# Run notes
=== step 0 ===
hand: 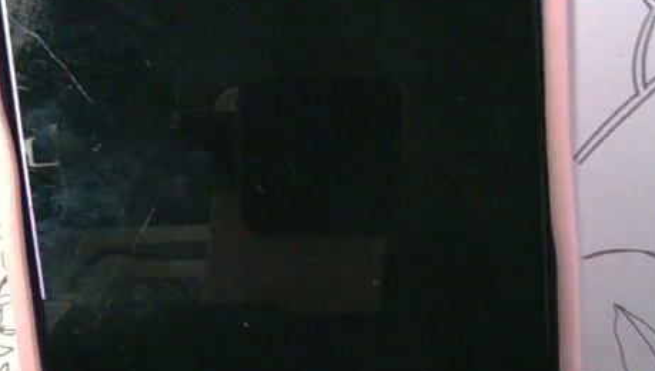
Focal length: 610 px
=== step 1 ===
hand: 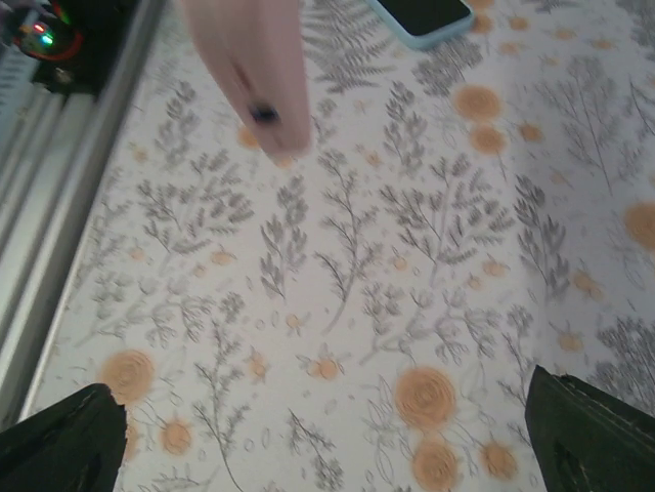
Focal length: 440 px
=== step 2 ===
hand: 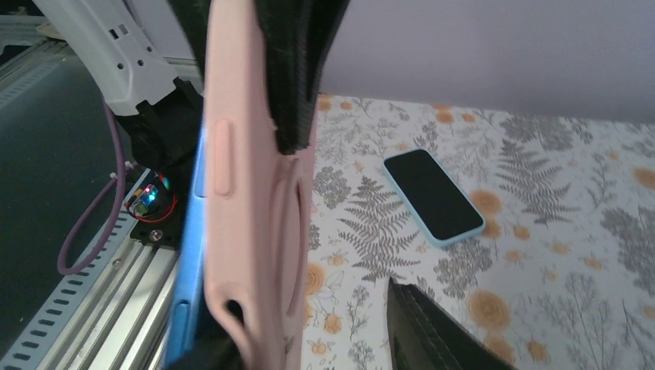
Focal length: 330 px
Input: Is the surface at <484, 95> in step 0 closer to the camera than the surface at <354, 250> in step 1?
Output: yes
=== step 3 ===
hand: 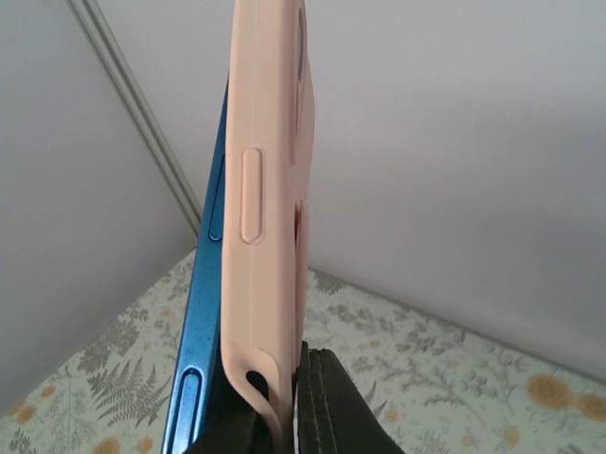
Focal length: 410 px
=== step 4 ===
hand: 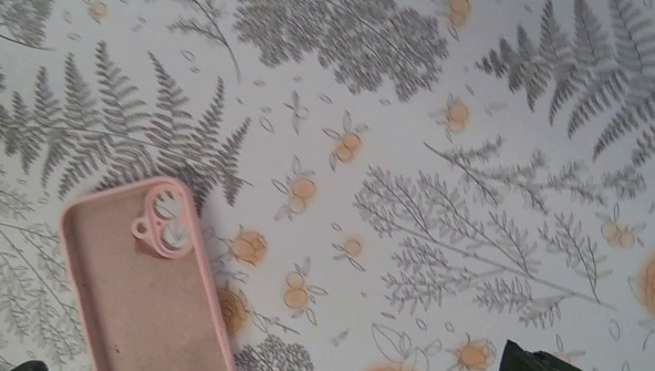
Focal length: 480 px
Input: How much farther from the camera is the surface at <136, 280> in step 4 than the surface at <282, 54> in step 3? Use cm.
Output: 17.6
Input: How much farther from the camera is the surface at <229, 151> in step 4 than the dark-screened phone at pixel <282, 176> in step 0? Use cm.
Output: 17.3
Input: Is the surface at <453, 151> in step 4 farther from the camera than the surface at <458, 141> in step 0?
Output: yes
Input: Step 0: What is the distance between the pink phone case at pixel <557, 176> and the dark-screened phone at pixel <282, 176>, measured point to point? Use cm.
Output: 4.1
